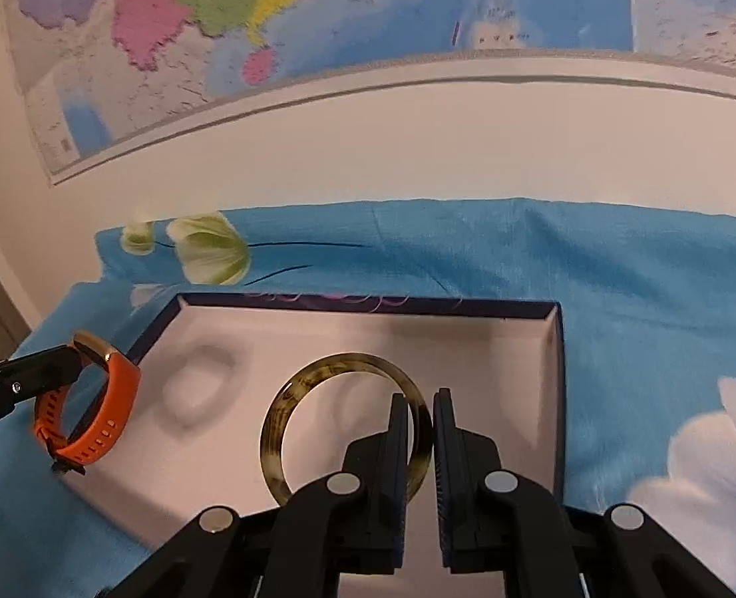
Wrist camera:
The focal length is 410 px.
**Question:** How far away from the viewer does the spot at pixel (469, 210) sit? In inches, please.
**Answer:** 11.5 in.

**Question:** How far off is the spot at pixel (271, 125) from the spot at pixel (271, 152)? In inches, please.
**Answer:** 1.0 in.

**Question:** The spot at pixel (571, 342) is less than 7 in from camera, true?
**Answer:** No.

**Question:** Tell me if the spot at pixel (271, 125) is farther away than the spot at pixel (323, 50).
**Answer:** Yes.

**Question:** Distance of the spot at pixel (639, 251) from camera < 22 in?
**Answer:** Yes.

